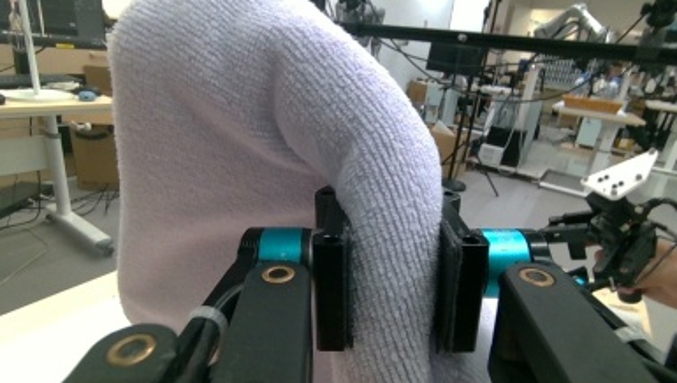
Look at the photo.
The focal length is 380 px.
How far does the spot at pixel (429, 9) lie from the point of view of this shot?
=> roughly 3614 millimetres
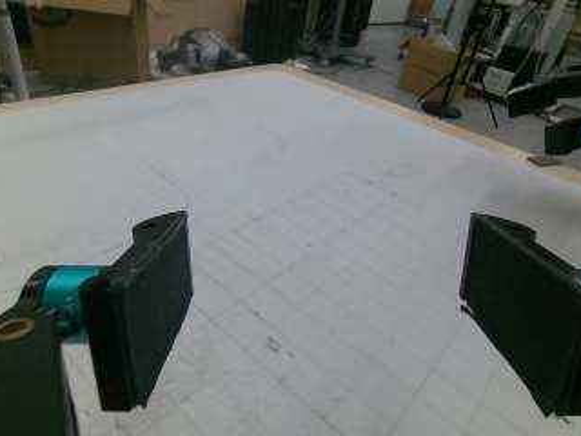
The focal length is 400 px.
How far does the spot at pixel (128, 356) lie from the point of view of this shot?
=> roughly 68 millimetres
